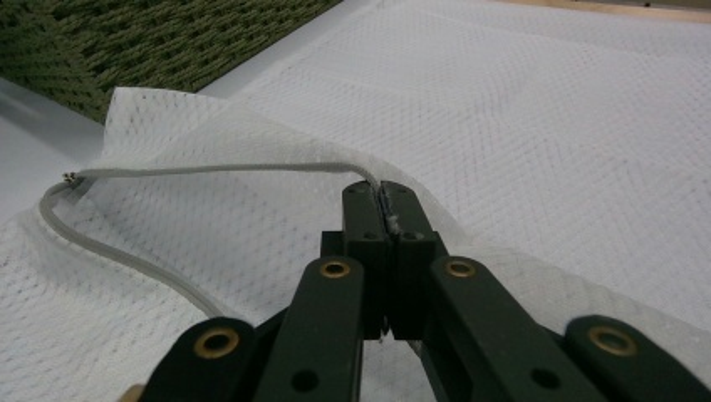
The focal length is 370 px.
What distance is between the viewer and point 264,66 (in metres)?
0.325

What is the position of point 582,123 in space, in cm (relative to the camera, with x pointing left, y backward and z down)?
(-14.6, -23.2, -5.0)

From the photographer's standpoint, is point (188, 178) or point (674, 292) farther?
point (188, 178)

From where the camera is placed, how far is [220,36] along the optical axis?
0.997 ft

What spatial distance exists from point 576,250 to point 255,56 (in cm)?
30.4

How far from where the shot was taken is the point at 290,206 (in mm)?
176

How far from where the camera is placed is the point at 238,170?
18.2 cm

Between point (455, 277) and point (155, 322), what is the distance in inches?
5.82

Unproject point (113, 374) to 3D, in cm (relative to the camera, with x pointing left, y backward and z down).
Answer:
(9.9, -14.9, 7.2)

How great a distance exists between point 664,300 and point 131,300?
0.767 feet

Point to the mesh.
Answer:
[544,126]

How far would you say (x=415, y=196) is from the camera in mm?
105

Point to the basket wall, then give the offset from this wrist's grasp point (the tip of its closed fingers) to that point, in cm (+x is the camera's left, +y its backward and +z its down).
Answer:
(170,41), offset (14.7, -15.9, -12.6)

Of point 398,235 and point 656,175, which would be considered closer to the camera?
point 398,235

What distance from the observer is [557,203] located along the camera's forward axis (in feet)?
0.621

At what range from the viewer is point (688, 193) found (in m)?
0.185

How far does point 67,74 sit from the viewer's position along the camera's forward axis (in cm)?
25.3

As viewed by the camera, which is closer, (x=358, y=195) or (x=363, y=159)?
(x=358, y=195)

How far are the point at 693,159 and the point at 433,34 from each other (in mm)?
222
